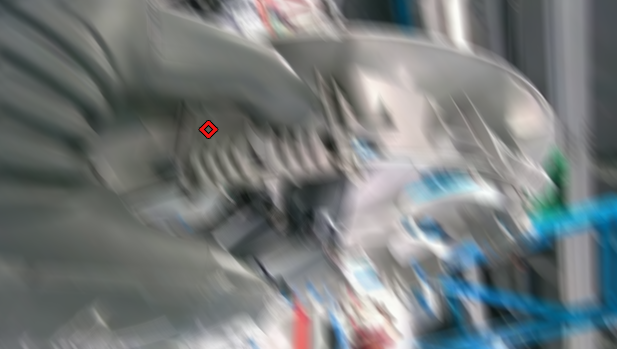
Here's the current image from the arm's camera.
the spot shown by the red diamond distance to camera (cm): 12
